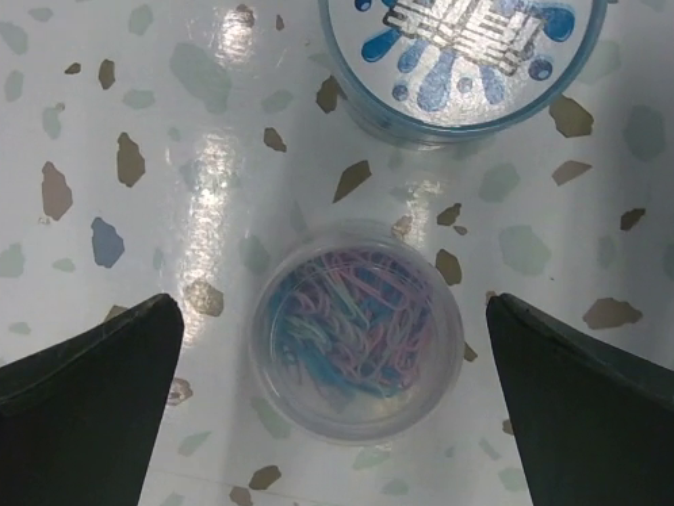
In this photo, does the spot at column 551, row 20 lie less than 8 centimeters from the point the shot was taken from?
Nope
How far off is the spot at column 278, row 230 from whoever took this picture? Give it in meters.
0.195 meters
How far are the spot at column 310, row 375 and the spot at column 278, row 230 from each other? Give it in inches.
2.4 inches
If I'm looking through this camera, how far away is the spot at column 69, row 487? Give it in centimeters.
9.2 centimeters
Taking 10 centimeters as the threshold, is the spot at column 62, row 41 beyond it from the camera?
Yep
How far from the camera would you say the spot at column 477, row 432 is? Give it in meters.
0.204 meters
